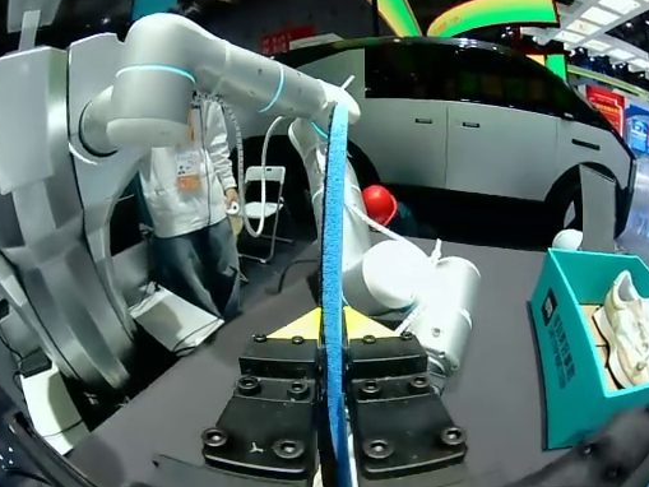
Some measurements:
> what is distance of the insole seen at <333, 288> to the camera
[feet]
0.3 feet.
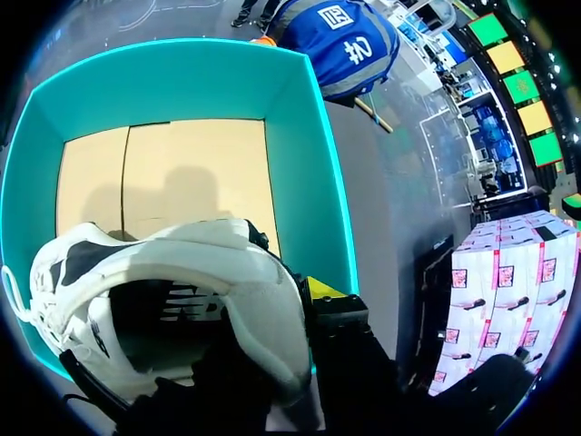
> what is distance of the spot at <405, 175> to the camera
[feet]
6.1 feet.
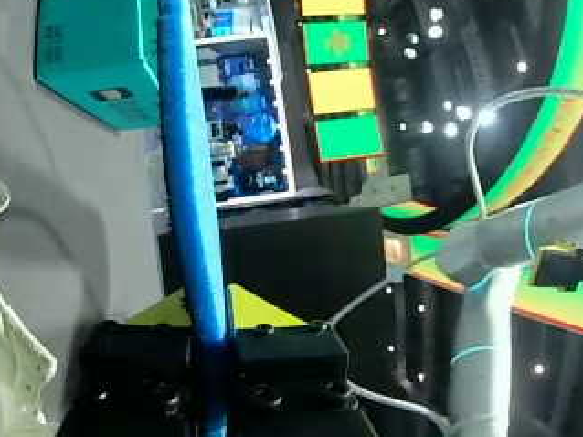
> what is distance of the spot at <368, 50> to the camera
[feet]
23.5 feet.
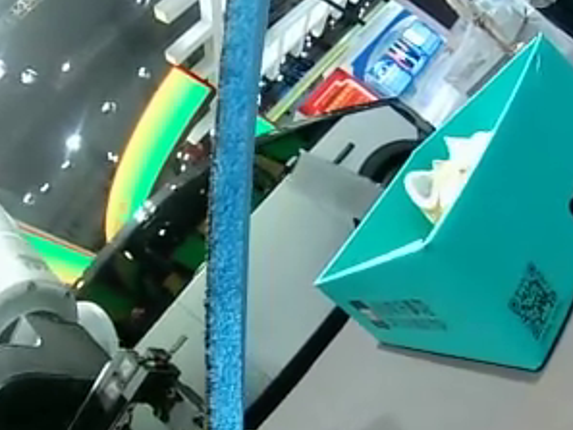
> what is distance of the teal box seen at <471, 230> to the camera
[feet]
0.9 feet.
